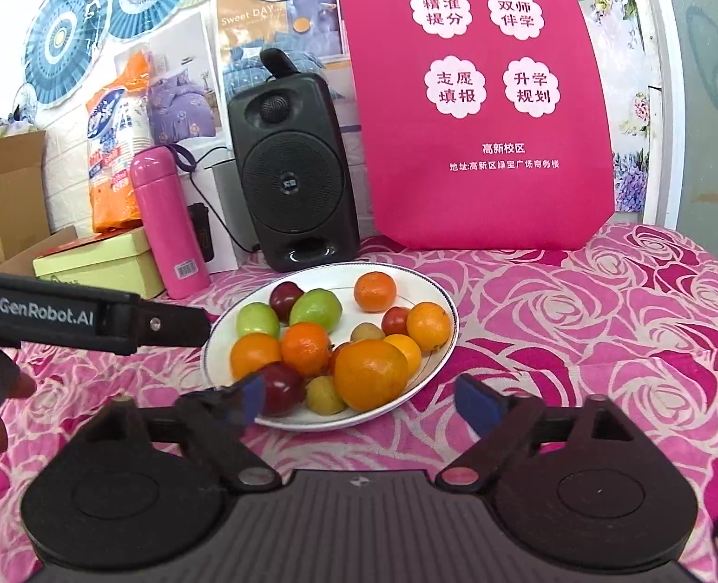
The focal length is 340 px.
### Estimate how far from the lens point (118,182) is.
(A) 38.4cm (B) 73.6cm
(A)

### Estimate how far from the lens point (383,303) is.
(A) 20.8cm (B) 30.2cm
(B)

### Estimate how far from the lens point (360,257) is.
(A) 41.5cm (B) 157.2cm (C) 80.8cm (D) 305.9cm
(A)

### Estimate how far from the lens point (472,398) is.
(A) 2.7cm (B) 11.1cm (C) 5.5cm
(B)

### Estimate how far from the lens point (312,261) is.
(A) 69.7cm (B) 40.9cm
(B)

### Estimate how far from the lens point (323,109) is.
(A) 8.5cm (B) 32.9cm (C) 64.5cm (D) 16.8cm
(B)

